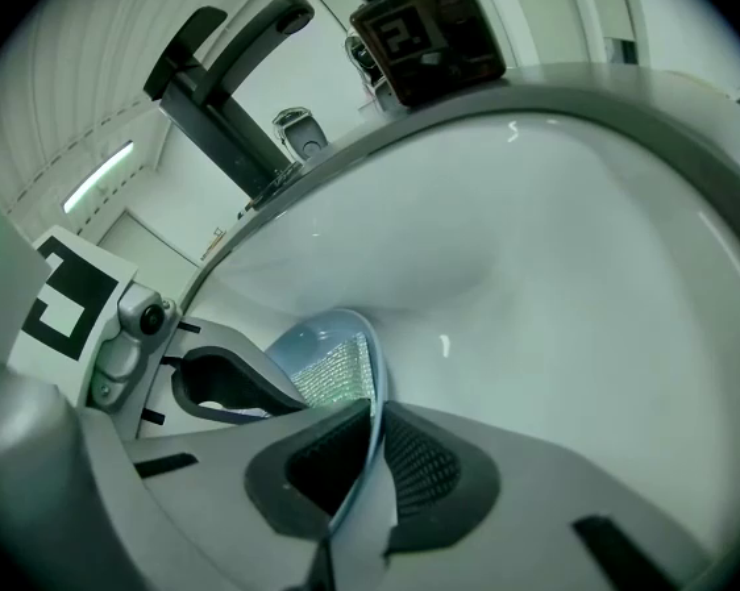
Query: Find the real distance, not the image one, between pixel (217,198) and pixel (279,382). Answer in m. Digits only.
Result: 4.501
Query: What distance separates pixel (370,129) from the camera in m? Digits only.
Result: 0.100
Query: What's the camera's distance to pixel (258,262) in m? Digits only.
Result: 0.204
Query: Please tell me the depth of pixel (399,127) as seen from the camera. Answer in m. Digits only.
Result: 0.087
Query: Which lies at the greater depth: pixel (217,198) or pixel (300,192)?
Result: pixel (217,198)
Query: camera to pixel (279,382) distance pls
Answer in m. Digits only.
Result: 0.132
